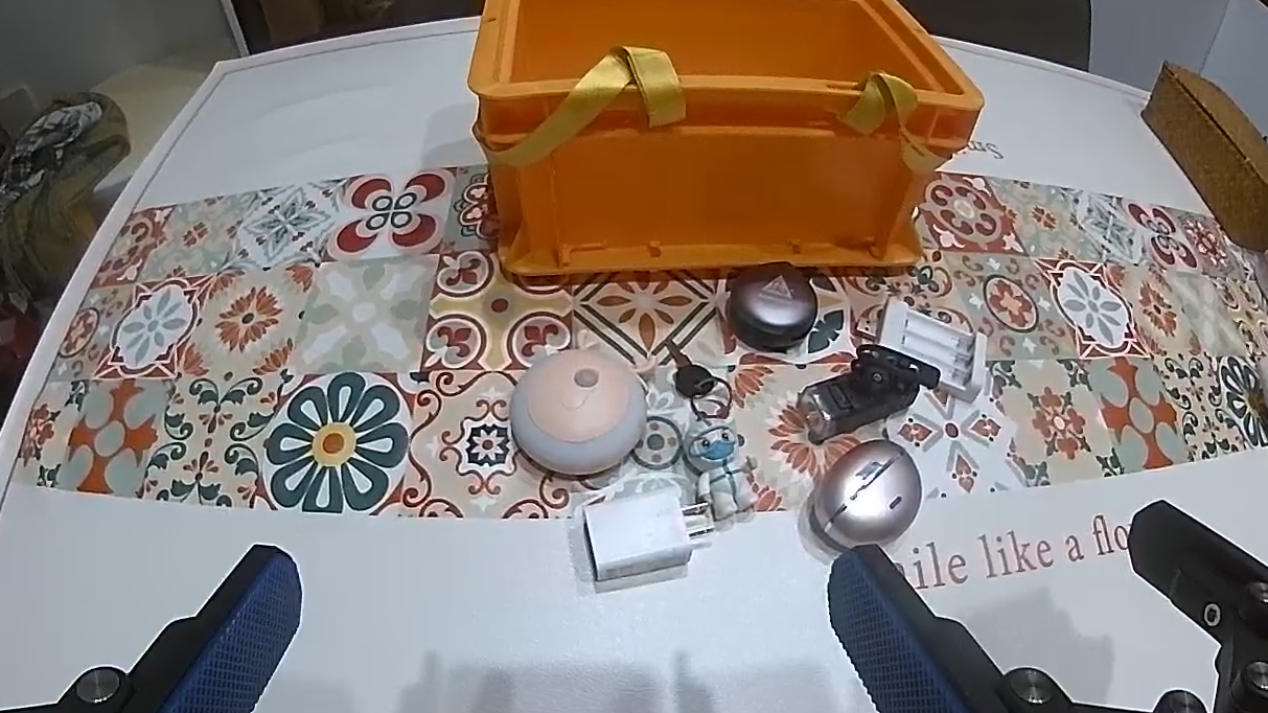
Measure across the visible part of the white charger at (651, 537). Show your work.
Physical span ≈ 3.8 cm
Endpoints: (641, 492), (659, 570)
Span in pixels = √((659 - 641)² + (570 - 492)²) = 80 px
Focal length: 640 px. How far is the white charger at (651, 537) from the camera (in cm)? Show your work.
Depth = focal length · physical span / span in pixels = 640 · 3.8 / 80 = 30.4 cm
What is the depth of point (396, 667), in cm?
28.5
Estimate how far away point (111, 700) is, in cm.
6.1
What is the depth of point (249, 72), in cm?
65.4
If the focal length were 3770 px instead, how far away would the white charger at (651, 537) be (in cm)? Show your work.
Depth = focal length · physical span / span in pixels = 3770 · 3.8 / 80 = 179.1 cm
